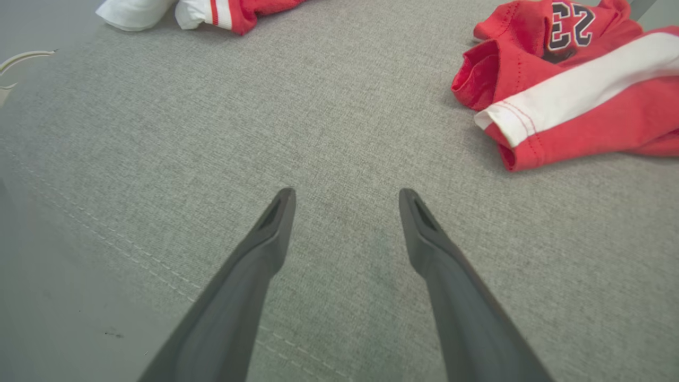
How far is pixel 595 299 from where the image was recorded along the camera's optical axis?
0.379 feet

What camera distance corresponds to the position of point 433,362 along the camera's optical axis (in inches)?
4.23

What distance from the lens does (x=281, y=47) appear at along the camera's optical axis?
184 millimetres

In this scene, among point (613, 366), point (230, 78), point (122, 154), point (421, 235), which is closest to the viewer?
point (421, 235)

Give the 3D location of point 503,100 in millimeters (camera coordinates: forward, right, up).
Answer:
(138, 90, 45)

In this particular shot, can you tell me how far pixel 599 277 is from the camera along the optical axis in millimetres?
120

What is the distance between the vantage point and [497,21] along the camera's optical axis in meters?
0.192

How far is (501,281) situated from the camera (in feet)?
0.390

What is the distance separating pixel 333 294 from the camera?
0.382 ft

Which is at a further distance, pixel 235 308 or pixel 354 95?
pixel 354 95

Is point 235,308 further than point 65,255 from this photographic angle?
No

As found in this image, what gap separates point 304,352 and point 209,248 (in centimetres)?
6.5

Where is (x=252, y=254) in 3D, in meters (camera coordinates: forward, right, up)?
(0.075, -0.025, -0.021)

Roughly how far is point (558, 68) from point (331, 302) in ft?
0.574

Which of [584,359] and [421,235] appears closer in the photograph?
[421,235]

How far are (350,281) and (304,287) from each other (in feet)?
0.069

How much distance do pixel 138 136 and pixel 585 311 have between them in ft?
0.813

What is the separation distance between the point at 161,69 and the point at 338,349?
0.198 meters

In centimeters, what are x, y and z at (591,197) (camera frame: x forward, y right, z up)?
(13.8, 14.1, -0.8)

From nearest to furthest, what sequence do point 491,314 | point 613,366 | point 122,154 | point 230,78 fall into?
1. point 491,314
2. point 613,366
3. point 122,154
4. point 230,78

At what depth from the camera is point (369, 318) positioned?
0.371 feet

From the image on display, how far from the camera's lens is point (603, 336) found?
0.109 metres
